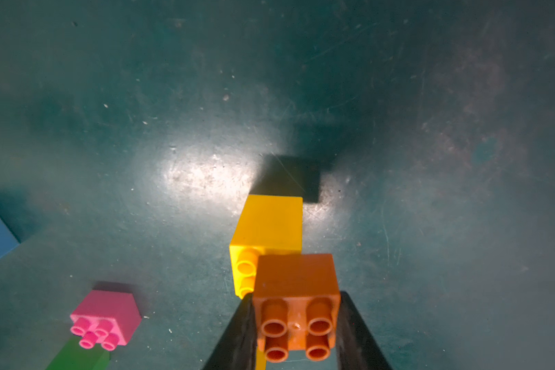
Query: If the yellow brick at (269, 227) and the pink brick at (104, 317) were swept leftward together in the camera's view, which of the pink brick at (104, 317) or the yellow brick at (269, 227) would be at the back, liable to be bumped from behind?
Result: the yellow brick
Query: To move the pink brick at (104, 317) farther from the middle of the picture, which way would it have to go, left or right?
Result: left
Query: Which of the pink brick at (104, 317) or the yellow brick at (269, 227) leaves more empty space between itself and the bottom of the image?
Result: the yellow brick
Query: If the gripper traveled in a straight line from the camera to each object, which trip would be longer, the yellow brick at (269, 227) or the pink brick at (104, 317)?
Result: the pink brick
Query: Which wording, closer to or farther from, turns 'the pink brick at (104, 317) is ___ the lens than the yellow brick at (269, 227)' into an incorrect statement?
Result: closer to
